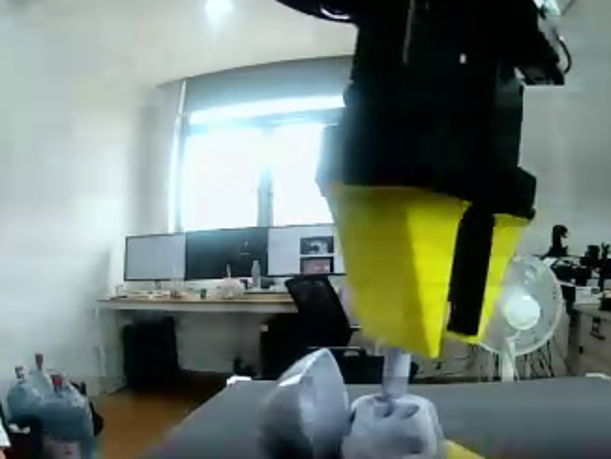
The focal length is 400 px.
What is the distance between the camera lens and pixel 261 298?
87.20 inches

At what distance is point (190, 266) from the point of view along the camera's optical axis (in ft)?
9.125

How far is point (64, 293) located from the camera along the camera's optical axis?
2.340 m

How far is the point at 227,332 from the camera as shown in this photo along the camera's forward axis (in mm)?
3020

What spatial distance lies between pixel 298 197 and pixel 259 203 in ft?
1.047

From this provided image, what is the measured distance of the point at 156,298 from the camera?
243.2 centimetres

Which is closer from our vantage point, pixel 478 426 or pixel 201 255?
pixel 478 426

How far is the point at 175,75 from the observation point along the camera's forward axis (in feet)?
10.389

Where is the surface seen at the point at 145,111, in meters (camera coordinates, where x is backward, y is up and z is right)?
(-3.254, 1.087, -1.469)

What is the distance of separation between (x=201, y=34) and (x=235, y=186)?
1.261m

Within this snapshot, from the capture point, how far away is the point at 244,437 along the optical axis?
446 mm

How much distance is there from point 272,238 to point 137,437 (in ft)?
5.075

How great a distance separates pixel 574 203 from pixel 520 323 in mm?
2053

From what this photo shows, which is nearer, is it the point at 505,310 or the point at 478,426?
the point at 478,426

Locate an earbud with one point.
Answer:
(390, 371)

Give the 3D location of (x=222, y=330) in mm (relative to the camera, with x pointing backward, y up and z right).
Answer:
(-3032, -776, -683)

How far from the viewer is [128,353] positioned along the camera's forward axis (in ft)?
9.293

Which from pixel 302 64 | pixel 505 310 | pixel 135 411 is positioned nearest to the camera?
pixel 505 310
